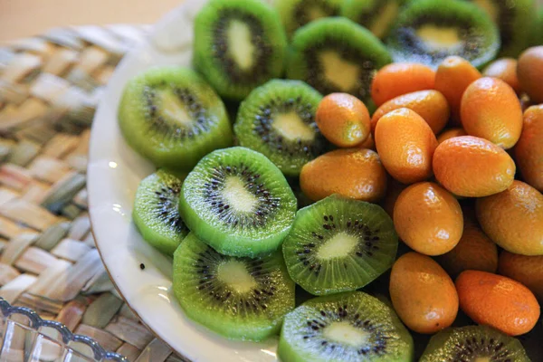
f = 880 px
What distance is point (531,272) from the camera at? around 31.7 centimetres
Estimate, in the real 3D scene, the distance from the orange fruit at (345,176) to point (405,225). around 3.3 centimetres
am i right that point (10,88) is further from camera than the green kiwi slice at (232,290) yep
From where this photo was taken, how far away is the orange fruit at (345,176)? around 33.3 centimetres
depth from camera for point (405,225) around 31.4 centimetres
What's the z-distance of point (211,196) from the camera? around 33.3 centimetres
